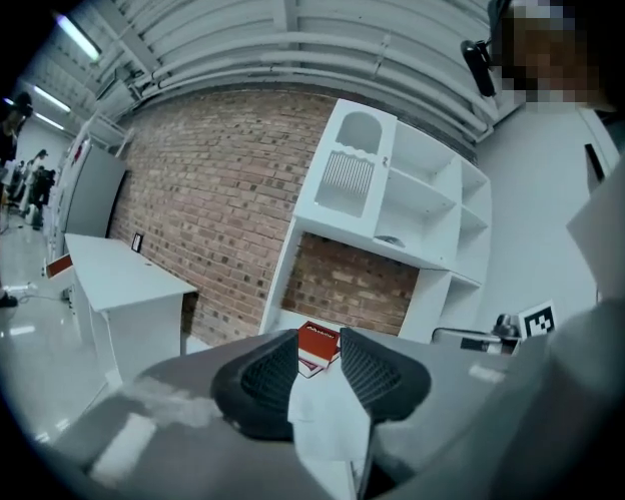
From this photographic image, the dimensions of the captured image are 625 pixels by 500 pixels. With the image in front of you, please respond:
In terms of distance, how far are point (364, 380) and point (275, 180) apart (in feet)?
3.107

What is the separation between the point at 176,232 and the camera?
0.833 metres

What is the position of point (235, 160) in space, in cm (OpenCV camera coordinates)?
(-50.3, -58.5, 85.0)

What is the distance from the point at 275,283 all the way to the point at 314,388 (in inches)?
14.42

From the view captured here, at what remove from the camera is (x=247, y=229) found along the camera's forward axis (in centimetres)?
83.3

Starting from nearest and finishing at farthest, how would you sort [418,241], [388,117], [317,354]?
[317,354]
[388,117]
[418,241]

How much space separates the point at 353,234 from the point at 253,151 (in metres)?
0.849

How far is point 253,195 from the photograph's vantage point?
84.1cm

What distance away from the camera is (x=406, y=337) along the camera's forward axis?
648 millimetres

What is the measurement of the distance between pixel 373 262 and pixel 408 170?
1.962 ft

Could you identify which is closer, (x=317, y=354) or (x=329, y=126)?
(x=317, y=354)

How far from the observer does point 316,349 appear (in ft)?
1.527

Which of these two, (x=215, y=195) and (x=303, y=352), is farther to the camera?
(x=215, y=195)

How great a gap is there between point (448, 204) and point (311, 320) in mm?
902

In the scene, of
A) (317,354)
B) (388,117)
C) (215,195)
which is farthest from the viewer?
(215,195)

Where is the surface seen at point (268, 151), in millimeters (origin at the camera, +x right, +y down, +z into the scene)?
(-279, -628, 851)

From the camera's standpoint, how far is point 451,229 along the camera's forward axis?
544 mm

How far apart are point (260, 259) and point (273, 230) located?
6.86 inches

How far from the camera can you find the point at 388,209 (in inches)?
29.79

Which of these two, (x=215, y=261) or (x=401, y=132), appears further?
(x=215, y=261)

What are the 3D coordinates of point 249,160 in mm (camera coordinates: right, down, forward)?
(-401, -571, 849)

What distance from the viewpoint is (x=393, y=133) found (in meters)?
0.522

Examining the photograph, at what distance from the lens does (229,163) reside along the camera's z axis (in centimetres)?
84.9
